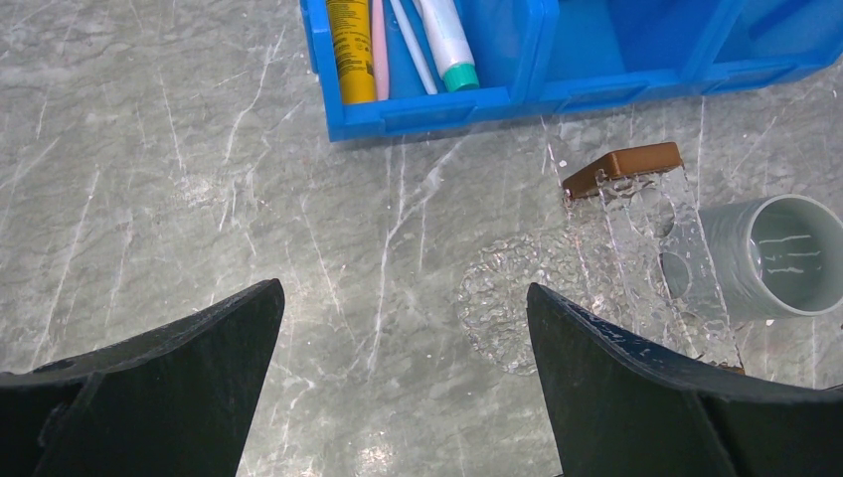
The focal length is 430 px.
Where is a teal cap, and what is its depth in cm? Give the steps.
Pixel: (460, 79)
Opposite edges: (444, 79), (476, 75)
Apparent size = √((476 − 444)² + (79 − 75)²) = 32 px
Actual size ≈ 2.7 cm
Depth = focal length × actual size ÷ apparent size = 430 × 2.7 ÷ 32 = 36.3 cm
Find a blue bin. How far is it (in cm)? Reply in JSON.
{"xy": [572, 55], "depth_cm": 40.7}
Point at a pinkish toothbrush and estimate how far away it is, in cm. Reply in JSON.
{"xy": [379, 24], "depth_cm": 37.2}
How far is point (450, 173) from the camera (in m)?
0.373
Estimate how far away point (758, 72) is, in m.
0.376
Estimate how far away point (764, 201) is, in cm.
31.4
